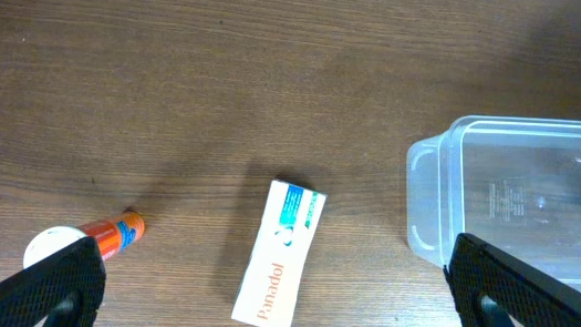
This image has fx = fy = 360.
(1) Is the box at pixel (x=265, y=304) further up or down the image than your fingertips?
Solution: In the image, the box at pixel (x=265, y=304) appears further down.
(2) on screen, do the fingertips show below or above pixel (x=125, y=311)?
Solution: In the picture, the fingertips are above pixel (x=125, y=311).
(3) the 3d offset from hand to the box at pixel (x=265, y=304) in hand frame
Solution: 1.2 centimeters to the left, 19.2 centimeters down and 13.3 centimeters forward, gripper frame.
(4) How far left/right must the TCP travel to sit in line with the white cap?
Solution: Around 11.8 centimeters to the left.
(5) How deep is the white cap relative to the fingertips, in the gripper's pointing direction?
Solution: 7.5 centimeters ahead.
